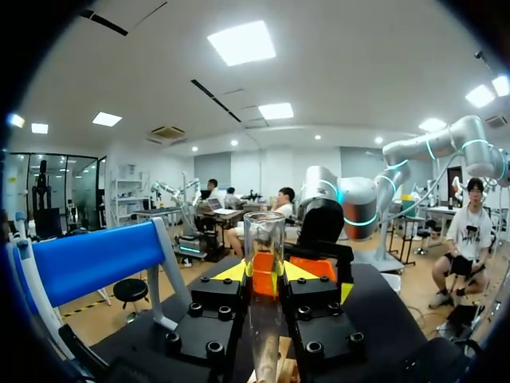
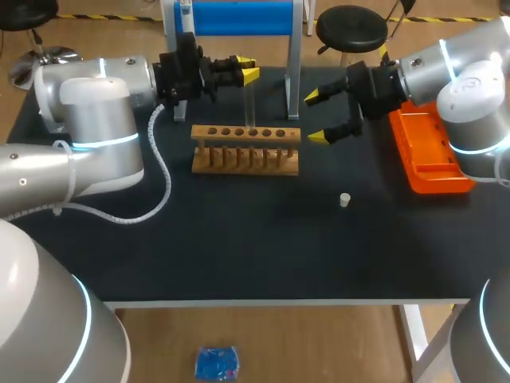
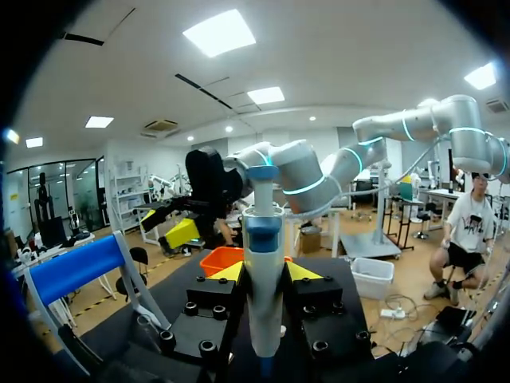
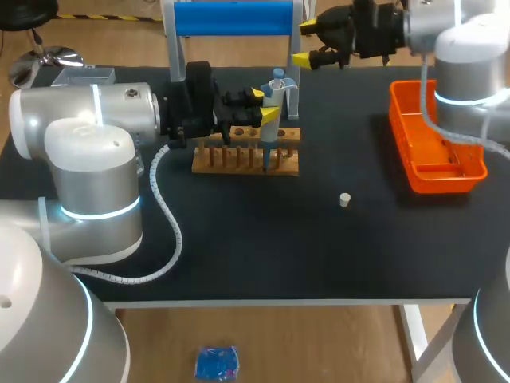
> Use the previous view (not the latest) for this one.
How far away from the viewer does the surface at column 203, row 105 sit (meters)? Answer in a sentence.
The surface at column 203, row 105 appears at a camera distance of 2.89 metres.
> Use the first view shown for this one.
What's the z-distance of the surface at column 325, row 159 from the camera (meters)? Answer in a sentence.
The camera is separated from the surface at column 325, row 159 by 5.02 metres.
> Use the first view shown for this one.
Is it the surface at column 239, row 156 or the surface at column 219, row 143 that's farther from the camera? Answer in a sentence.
Looking at the surface at column 239, row 156 and the surface at column 219, row 143, the one further back is the surface at column 239, row 156.
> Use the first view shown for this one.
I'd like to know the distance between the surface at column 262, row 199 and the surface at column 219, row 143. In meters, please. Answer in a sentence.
Taking depth into account, the surface at column 262, row 199 and the surface at column 219, row 143 are 2.14 metres apart.
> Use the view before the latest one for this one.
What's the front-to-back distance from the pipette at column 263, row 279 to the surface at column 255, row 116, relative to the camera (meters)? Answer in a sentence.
The additional distance from the camera to the surface at column 255, row 116, beyond the pipette at column 263, row 279, is 3.56 metres.
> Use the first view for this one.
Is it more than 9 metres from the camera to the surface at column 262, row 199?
Nope.
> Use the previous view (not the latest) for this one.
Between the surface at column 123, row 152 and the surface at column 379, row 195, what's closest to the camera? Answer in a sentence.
Depth-wise, of the surface at column 123, row 152 and the surface at column 379, row 195, the nearer is the surface at column 379, row 195.
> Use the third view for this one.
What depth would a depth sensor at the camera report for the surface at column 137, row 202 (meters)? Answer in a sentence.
From the lens, the surface at column 137, row 202 is about 3.80 metres away.
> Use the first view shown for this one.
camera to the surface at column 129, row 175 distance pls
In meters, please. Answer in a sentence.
The distance between the lens and the surface at column 129, row 175 is 3.45 metres.
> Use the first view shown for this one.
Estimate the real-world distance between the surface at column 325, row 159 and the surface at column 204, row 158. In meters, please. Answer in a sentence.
The surface at column 204, row 158 lies at a distance from the surface at column 325, row 159 of about 4.33 metres.
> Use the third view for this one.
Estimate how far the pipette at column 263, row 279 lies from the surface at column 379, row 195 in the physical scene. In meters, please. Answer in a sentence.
The segment joining the surface at column 379, row 195 and the pipette at column 263, row 279 has a length of 2.46 metres.
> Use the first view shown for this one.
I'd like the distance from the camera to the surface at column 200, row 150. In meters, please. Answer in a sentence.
The surface at column 200, row 150 has a depth from the camera of 5.47 metres.
